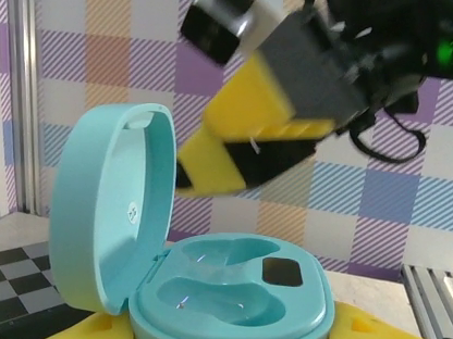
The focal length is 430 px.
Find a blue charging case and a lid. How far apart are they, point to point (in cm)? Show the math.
Blue charging case: pixel (231, 310), depth: about 7.9 cm
Lid: pixel (112, 196), depth: about 9.1 cm
Offset across the image: about 3.3 cm
Depth offset = 9.1 - 7.9 = 1.2 cm
Total distance = sqrt(offset across the image^2 + depth offset^2) = sqrt(3.3^2 + 1.2^2) = 3.5 cm
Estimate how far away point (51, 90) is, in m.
0.821
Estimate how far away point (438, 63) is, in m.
0.295
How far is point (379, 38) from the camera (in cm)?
29.2
